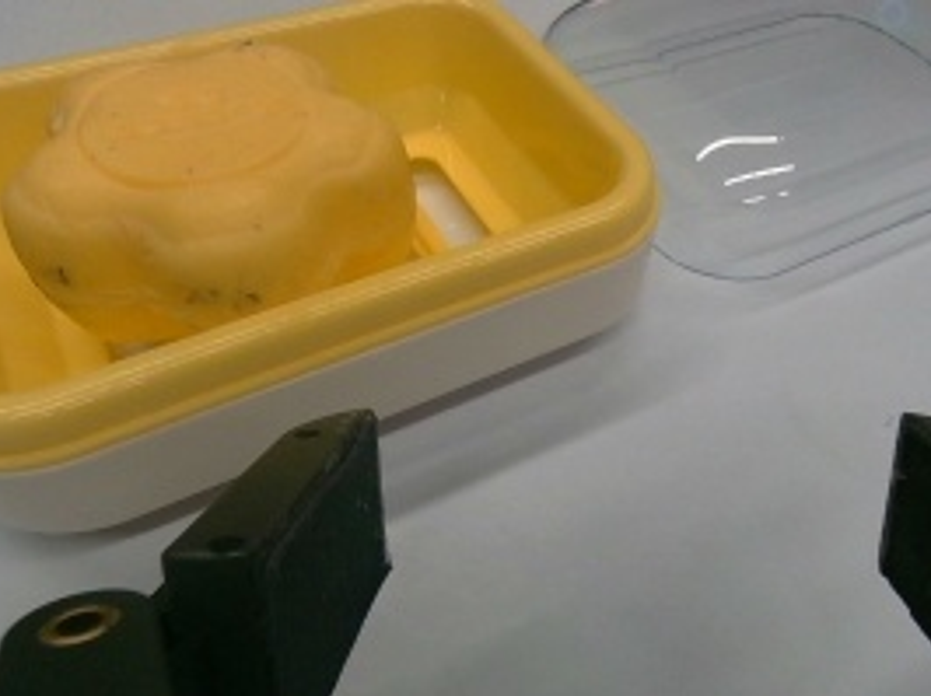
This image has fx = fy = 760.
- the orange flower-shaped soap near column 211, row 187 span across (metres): 0.062
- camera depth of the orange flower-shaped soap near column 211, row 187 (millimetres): 115
